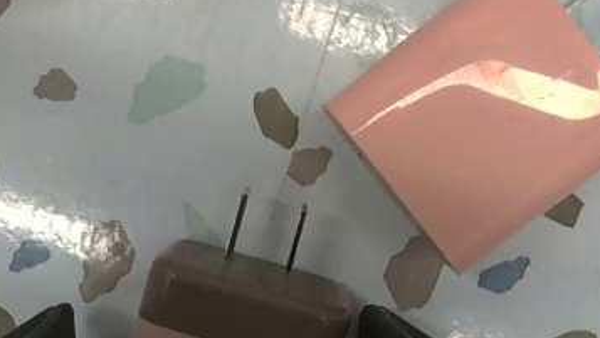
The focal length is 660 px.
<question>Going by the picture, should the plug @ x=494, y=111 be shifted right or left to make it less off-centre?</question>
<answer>left</answer>
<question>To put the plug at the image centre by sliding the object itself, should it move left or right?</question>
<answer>left</answer>
